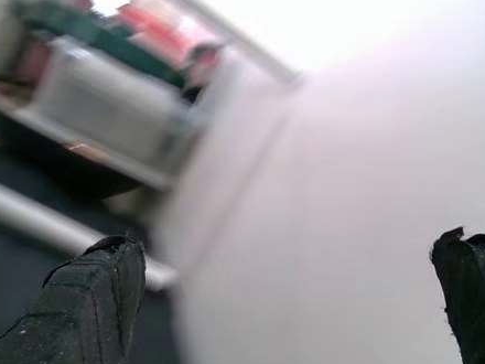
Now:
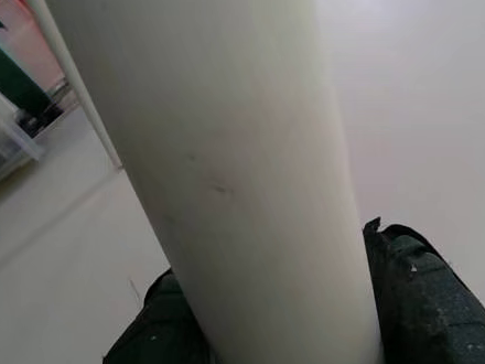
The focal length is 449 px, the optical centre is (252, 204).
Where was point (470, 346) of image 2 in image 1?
on the gripper
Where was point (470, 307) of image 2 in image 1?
on the gripper
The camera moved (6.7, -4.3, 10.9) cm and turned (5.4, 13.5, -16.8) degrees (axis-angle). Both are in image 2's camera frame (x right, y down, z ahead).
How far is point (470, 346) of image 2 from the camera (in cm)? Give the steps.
Match in image 1: it moves with the camera, so can't triangulate
Depth by eye ≈ 5.7 cm
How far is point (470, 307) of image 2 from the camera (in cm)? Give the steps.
Match in image 1: it moves with the camera, so can't triangulate
Depth by eye ≈ 6.4 cm
